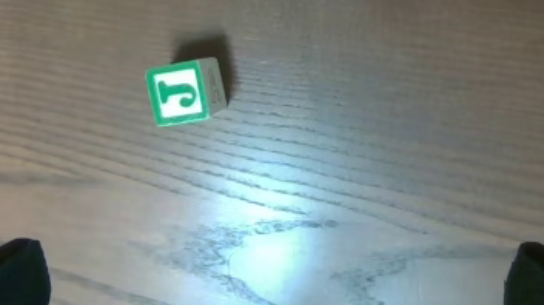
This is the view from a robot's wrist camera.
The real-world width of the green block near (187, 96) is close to 37 mm.
